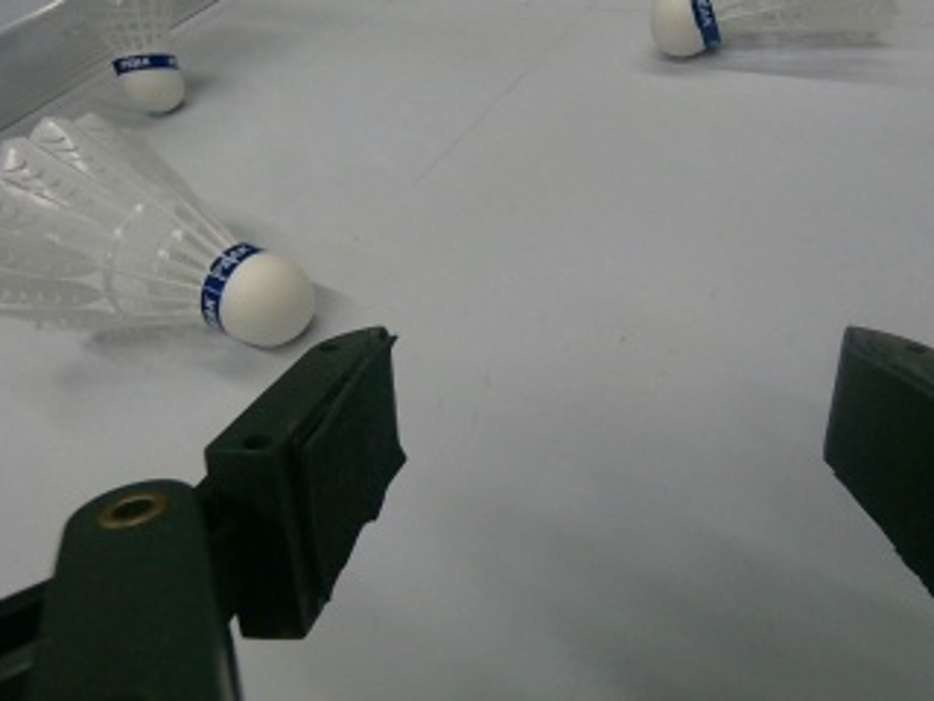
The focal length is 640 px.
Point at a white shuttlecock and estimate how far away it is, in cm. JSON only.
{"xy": [109, 252], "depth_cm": 16.3}
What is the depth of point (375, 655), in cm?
12.0
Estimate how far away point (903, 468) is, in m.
0.080
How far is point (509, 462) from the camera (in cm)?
14.2
